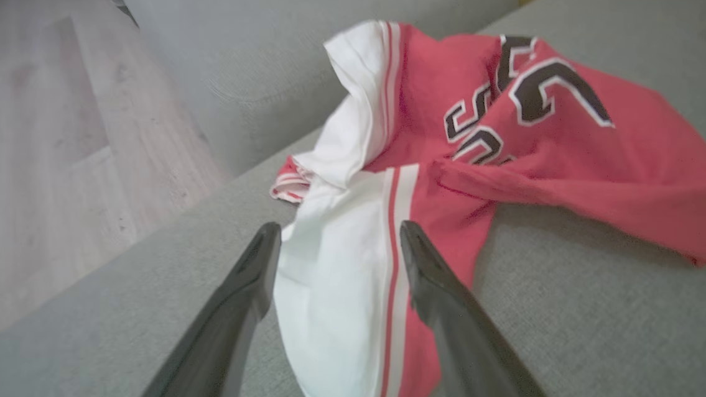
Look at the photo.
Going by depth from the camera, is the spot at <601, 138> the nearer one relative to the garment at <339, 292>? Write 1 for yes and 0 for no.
0
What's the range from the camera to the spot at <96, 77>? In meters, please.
approximately 1.045m
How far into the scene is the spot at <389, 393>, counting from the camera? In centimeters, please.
approximately 13.1cm
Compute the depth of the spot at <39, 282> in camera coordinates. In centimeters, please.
approximately 61.8cm
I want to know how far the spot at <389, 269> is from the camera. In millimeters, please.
approximately 156mm
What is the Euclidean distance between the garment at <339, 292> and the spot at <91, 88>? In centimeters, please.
approximately 133.3cm
